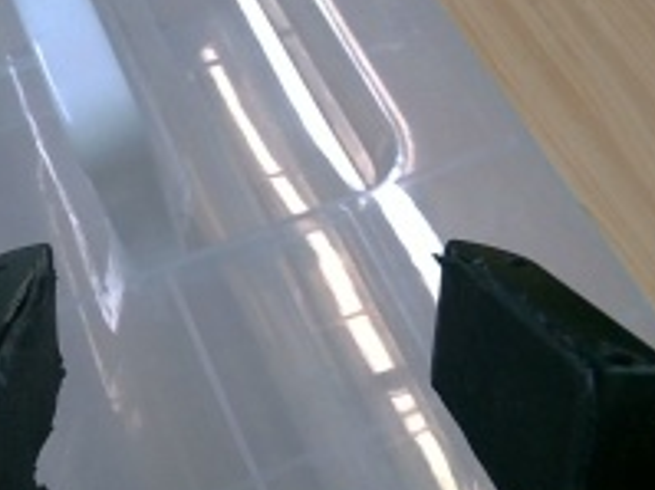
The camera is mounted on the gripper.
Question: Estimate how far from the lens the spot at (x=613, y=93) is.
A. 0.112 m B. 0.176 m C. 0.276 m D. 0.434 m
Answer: D

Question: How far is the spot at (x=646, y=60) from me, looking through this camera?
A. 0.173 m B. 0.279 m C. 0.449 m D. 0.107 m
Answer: C

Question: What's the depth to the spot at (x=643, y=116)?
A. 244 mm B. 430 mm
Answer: B

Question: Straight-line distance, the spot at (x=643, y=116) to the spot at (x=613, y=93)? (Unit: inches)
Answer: 0.8 in.

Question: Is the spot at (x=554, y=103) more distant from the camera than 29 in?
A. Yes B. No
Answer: B

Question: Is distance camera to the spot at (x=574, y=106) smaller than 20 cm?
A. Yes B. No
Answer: B

